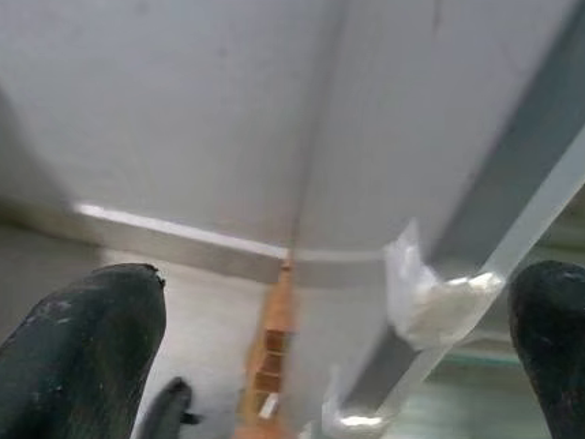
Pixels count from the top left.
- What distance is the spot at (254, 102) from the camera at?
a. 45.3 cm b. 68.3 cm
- b. 68.3 cm
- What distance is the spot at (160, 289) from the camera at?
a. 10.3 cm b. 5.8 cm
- a. 10.3 cm
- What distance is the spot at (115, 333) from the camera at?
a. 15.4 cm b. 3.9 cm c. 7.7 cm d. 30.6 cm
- c. 7.7 cm
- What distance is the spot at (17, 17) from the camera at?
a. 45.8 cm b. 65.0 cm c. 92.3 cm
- b. 65.0 cm
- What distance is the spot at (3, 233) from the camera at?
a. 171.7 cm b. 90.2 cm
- b. 90.2 cm
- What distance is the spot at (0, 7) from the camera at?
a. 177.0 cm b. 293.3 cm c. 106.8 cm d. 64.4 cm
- d. 64.4 cm
